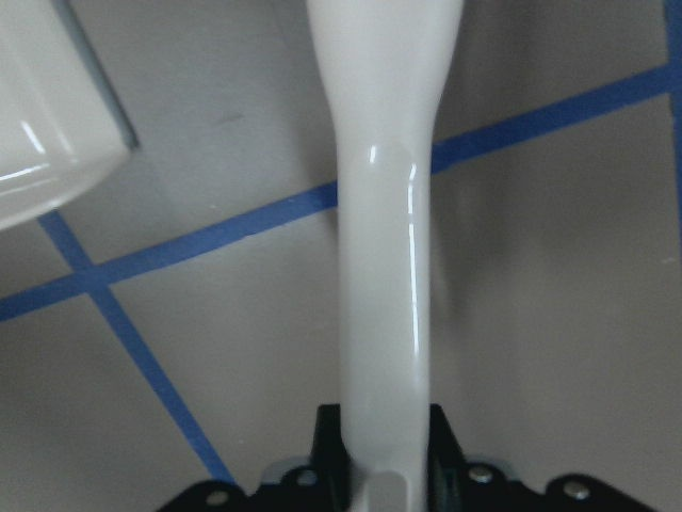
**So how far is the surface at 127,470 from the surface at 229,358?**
They're about 9.5 cm apart.

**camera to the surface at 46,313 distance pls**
Depth: 21.3 cm.

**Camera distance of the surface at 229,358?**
I'd estimate 22.3 cm.

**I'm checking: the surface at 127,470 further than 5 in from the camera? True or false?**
true

